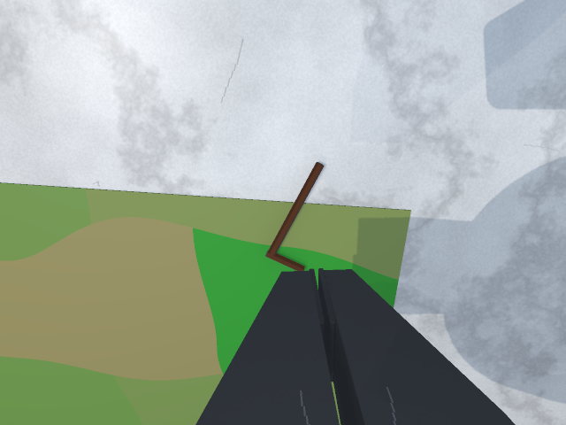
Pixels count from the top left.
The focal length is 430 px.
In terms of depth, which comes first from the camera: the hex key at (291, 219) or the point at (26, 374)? The hex key at (291, 219)
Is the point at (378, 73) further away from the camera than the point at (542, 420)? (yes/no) No
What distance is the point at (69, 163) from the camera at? 15.4 cm
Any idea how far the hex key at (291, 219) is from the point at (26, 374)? 13.8 cm
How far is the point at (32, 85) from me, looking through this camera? 14.5 cm
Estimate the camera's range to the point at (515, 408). 19.0 cm
